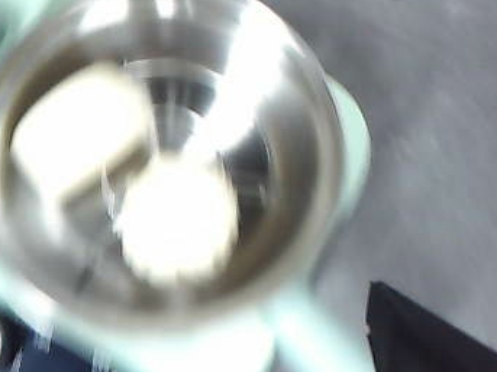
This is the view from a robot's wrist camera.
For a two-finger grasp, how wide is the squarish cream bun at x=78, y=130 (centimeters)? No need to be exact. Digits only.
4
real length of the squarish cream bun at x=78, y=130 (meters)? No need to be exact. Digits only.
0.06
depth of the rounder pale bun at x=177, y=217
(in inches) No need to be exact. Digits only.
11
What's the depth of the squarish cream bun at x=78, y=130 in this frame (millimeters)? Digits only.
280
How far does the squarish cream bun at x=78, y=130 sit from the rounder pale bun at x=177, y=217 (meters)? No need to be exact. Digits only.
0.06
